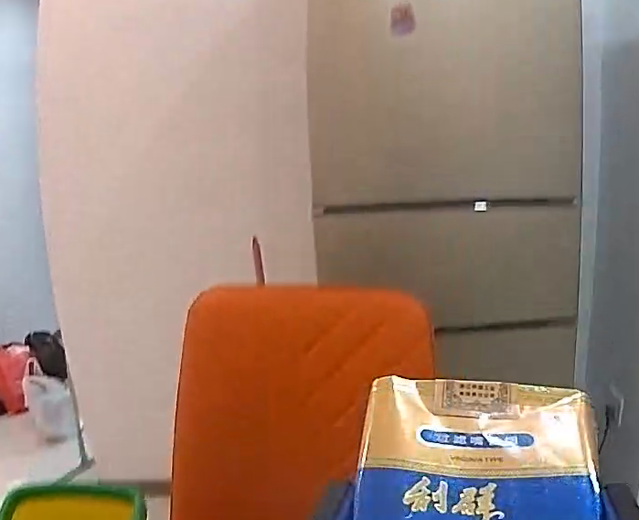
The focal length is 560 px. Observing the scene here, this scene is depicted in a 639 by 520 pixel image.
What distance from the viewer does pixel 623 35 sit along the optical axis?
1.25m

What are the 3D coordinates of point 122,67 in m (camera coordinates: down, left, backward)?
(-0.565, 0.601, -1.517)

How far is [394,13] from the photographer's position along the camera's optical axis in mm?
955

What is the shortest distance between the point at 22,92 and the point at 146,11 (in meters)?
2.02

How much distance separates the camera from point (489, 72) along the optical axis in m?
0.96

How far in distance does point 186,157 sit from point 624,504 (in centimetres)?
156.6

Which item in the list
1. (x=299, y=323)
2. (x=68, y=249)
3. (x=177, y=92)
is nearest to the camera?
(x=299, y=323)

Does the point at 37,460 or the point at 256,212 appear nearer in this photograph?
the point at 256,212

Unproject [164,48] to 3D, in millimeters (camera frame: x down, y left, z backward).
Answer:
(-602, 470, -1498)

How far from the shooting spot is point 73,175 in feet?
5.21

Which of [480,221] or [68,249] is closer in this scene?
[480,221]

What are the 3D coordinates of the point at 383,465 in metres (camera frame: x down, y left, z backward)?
(0.041, -0.012, -0.108)

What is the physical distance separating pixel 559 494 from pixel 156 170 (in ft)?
5.22

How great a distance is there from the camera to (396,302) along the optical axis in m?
0.66

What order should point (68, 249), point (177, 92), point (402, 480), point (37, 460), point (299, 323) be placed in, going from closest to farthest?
point (402, 480) → point (299, 323) → point (177, 92) → point (68, 249) → point (37, 460)

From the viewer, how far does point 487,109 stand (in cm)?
97.4

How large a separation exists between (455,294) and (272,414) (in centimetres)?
49.0

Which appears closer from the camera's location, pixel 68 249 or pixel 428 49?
pixel 428 49

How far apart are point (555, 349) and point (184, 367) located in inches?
28.72

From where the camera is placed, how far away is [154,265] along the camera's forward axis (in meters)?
1.62

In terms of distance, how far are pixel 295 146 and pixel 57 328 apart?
8.073 ft

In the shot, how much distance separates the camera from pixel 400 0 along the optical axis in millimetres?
949

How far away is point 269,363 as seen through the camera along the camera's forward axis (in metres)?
0.70
